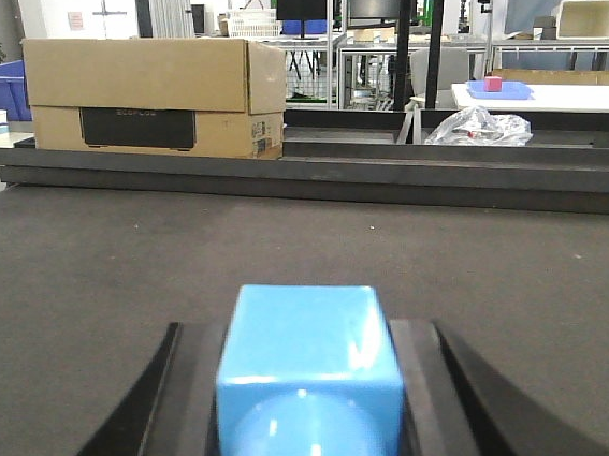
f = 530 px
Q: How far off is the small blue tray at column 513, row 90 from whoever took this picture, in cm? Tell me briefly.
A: Measured from the camera, the small blue tray at column 513, row 90 is 200.7 cm away.
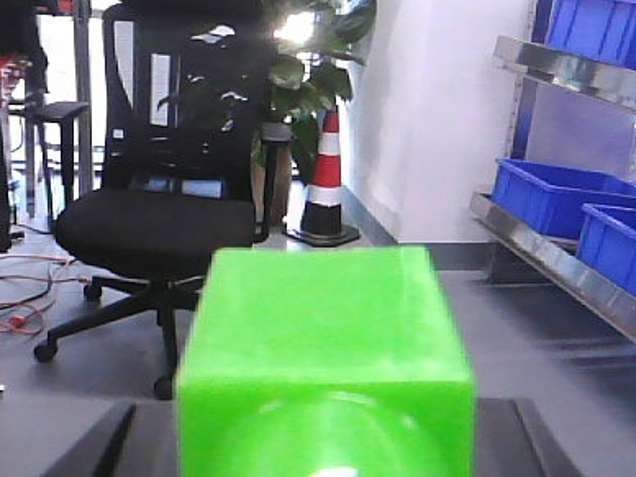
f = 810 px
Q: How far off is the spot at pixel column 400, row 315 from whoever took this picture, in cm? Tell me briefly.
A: Measured from the camera, the spot at pixel column 400, row 315 is 10.3 cm away.
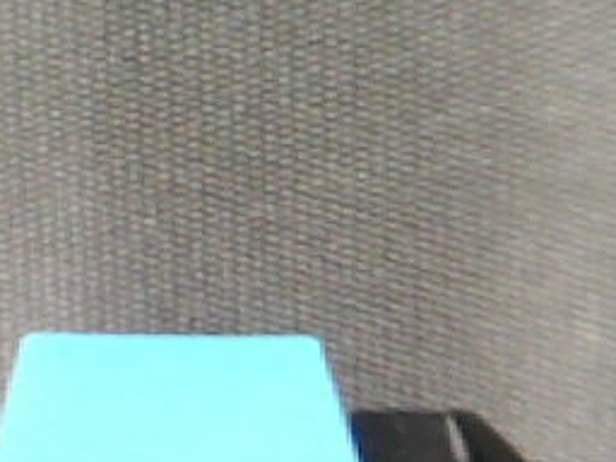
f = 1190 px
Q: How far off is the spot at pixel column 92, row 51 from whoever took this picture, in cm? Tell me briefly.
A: Measured from the camera, the spot at pixel column 92, row 51 is 19.0 cm away.
